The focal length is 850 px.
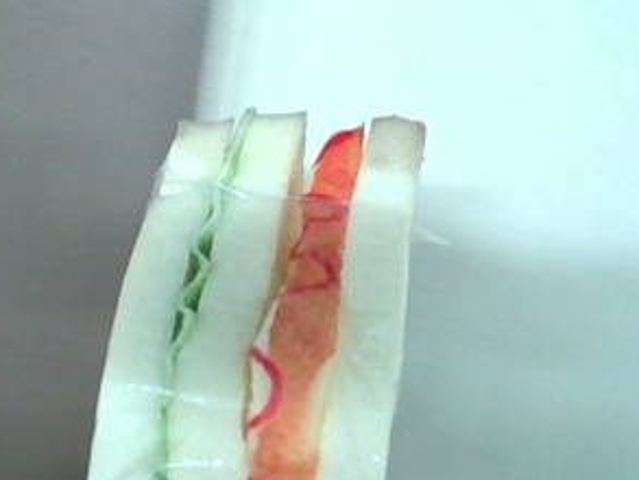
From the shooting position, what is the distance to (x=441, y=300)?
0.265 metres

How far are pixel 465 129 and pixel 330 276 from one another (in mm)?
124

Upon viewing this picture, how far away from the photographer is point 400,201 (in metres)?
0.157

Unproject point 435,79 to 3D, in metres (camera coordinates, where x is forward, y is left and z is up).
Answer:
(0.256, -0.033, 0.046)

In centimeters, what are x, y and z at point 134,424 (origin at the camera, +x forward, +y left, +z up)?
(13.5, 3.0, -3.0)

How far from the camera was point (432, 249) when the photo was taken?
0.263 metres

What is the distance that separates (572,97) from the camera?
0.257 m

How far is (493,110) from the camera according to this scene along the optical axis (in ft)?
0.843

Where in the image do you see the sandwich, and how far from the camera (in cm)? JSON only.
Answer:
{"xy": [256, 459], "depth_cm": 12.9}

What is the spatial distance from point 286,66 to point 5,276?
0.109m

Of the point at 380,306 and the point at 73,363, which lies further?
the point at 73,363

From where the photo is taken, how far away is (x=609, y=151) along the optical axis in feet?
0.849

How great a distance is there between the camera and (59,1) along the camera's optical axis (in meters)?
0.254

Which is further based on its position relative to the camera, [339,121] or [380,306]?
[339,121]

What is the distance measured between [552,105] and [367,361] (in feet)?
0.474

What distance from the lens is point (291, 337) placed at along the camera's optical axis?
140mm

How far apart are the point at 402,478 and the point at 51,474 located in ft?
0.388
